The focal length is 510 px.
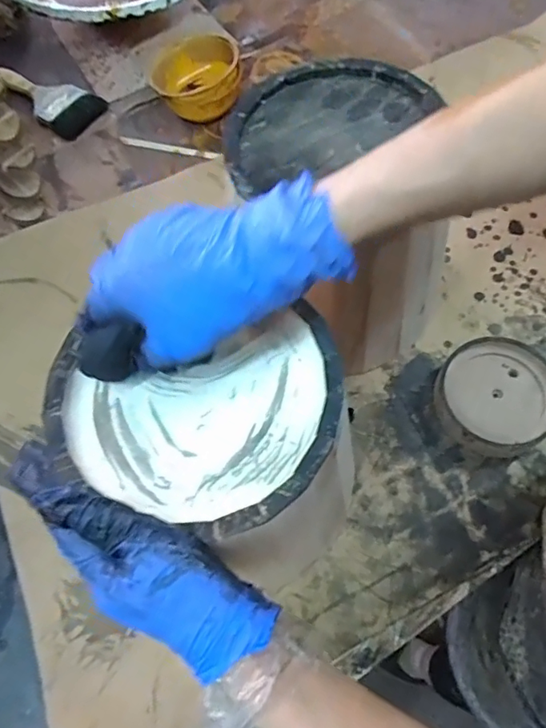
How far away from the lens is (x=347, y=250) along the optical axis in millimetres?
237

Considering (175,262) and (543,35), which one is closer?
(175,262)

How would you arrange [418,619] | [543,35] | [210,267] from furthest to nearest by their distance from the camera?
[543,35] → [418,619] → [210,267]

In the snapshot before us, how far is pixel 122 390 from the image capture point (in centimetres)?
32.0

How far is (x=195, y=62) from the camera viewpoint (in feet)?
2.222

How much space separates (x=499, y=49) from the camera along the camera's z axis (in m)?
0.670

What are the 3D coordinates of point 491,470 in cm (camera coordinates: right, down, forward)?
(20.2, 9.8, 47.5)

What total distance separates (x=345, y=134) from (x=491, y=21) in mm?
540

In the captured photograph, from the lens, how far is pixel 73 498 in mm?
260

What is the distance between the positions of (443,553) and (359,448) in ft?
0.380

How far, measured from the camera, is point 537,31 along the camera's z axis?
26.58 inches

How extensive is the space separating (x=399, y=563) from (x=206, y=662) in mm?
247

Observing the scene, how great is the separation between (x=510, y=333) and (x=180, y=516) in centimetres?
39.8

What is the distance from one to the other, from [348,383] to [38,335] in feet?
1.102

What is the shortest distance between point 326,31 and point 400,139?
23.57 inches

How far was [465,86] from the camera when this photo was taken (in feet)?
2.206

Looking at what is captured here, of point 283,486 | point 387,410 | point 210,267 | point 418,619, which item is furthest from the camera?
point 387,410

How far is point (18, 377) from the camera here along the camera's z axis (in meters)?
0.534

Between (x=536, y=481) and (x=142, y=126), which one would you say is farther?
(x=142, y=126)

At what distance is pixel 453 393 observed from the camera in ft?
1.584

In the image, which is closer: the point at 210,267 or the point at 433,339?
the point at 210,267

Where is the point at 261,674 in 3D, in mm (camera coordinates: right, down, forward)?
(-5, 145, 244)

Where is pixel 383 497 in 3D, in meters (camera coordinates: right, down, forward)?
(0.101, 0.122, 0.473)
